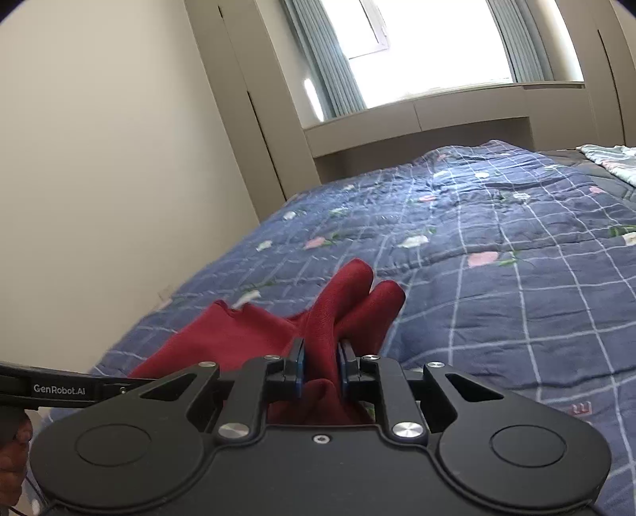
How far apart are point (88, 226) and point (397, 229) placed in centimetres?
126.8

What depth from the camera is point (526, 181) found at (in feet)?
1.800

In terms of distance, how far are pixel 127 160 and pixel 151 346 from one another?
49.20 inches

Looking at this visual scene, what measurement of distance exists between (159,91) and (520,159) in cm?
184.9

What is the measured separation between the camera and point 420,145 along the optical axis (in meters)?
1.666

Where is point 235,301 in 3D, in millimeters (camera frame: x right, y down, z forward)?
(-143, 48, 480)

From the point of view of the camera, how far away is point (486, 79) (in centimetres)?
154.0

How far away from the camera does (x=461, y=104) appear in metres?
1.340

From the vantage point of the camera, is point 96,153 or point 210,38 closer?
point 96,153

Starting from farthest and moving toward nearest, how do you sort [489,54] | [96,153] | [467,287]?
1. [489,54]
2. [96,153]
3. [467,287]

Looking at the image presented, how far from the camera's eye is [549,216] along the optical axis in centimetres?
37.1

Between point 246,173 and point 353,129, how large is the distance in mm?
820

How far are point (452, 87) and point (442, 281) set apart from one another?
6.727ft

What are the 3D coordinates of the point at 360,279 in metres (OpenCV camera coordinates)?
(0.021, 0.004, 0.166)

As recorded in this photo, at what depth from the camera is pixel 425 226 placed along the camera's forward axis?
52.0 centimetres

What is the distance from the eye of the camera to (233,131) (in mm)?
1856

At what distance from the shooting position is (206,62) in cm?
163.4

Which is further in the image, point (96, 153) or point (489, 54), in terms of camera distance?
point (489, 54)

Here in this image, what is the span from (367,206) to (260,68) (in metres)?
1.500

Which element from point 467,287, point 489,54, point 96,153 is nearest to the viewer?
point 467,287

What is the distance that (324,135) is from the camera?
1711mm

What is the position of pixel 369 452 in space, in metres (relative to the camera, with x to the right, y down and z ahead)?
(0.009, 0.035, 0.050)

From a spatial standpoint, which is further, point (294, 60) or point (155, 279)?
point (294, 60)
